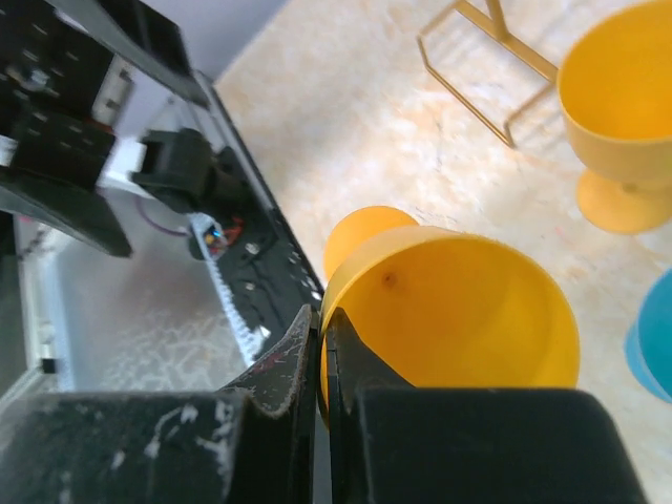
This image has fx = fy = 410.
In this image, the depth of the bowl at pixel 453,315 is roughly 17.3cm.
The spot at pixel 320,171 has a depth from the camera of 51.9cm.
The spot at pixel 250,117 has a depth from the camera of 61.9cm.
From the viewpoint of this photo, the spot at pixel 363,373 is 8.5cm away.
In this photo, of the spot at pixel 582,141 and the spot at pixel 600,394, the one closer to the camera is the spot at pixel 582,141.
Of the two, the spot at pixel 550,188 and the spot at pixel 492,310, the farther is the spot at pixel 550,188.
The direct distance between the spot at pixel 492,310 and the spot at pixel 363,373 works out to 9.4cm.
